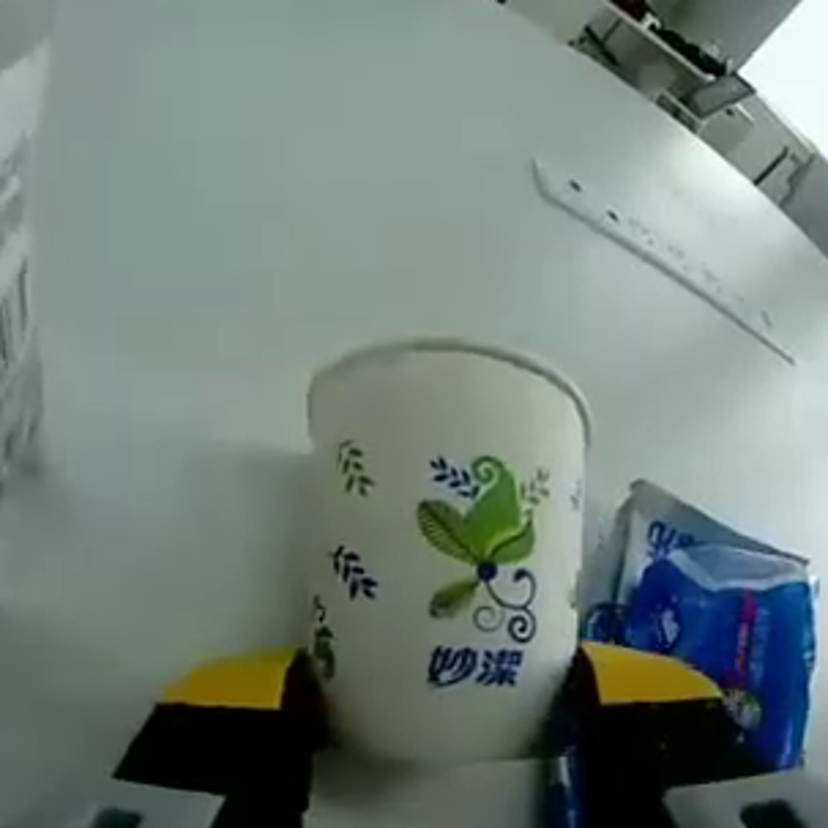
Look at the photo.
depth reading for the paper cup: 9.7 cm
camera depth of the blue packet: 16.1 cm
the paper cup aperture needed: 5.2 cm
